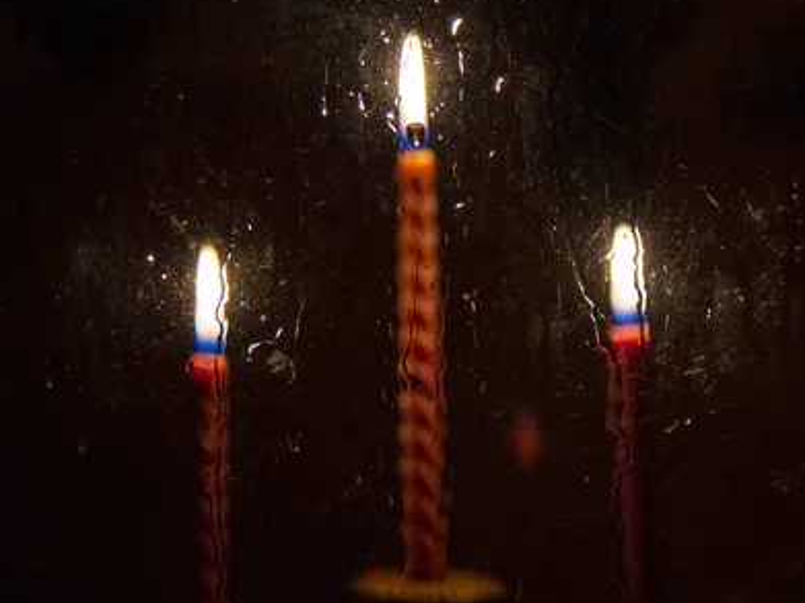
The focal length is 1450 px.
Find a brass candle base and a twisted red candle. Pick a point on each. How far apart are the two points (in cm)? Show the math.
Brass candle base: at (427, 589), depth ≈ 33.0 cm
Twisted red candle: at (633, 472), depth ≈ 31.0 cm
Offset in the image plane ≈ 5.4 cm
Depth offset = 33.0 - 31.0 = 2.0 cm
Straight-line distance = √(offset in the image plane² + depth offset²) = √(5.4² + 2.0²) = 5.8 cm
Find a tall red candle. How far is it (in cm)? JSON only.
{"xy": [418, 332], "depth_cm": 32.4}
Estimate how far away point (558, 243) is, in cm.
36.1
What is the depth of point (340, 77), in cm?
36.6
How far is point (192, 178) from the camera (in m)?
0.365
